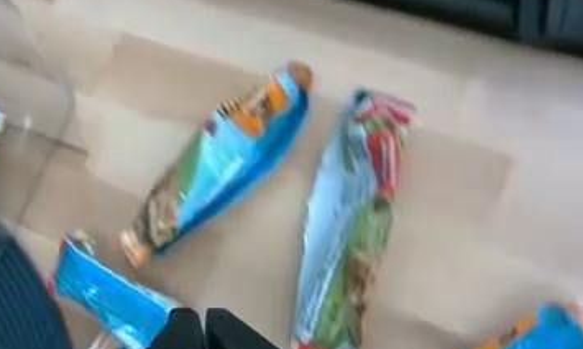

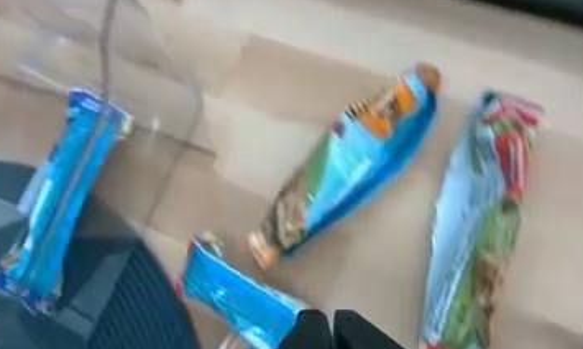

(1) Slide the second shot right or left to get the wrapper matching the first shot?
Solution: Left
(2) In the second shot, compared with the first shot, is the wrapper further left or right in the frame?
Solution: Right
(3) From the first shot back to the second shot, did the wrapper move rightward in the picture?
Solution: Yes
